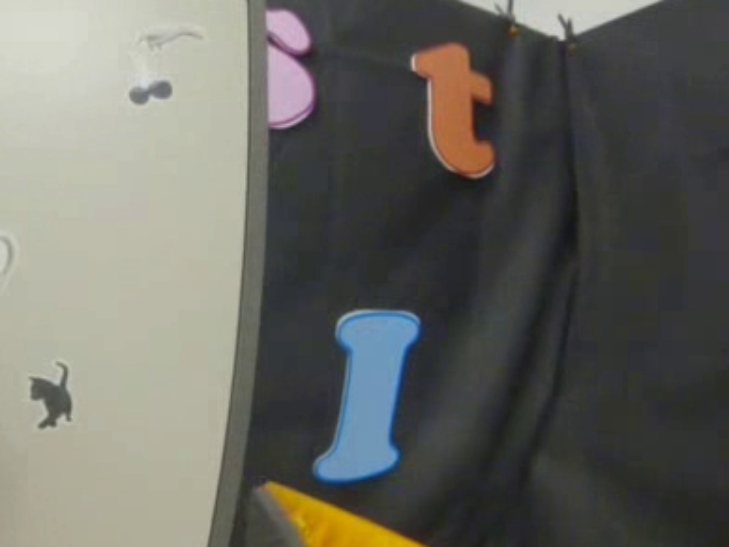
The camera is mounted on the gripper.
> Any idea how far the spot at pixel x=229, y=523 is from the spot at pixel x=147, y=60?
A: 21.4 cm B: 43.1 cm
B
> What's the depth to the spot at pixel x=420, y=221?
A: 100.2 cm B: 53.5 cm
A
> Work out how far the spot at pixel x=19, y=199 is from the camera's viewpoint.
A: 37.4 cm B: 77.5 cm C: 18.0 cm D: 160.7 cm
A
